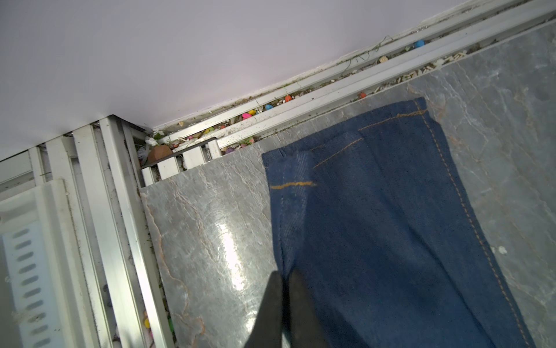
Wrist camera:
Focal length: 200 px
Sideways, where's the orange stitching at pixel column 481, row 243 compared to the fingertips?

7.0 inches right.

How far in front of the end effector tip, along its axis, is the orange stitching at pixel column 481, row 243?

2.5 inches.

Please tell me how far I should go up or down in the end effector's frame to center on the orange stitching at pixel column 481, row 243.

1.6 inches down.

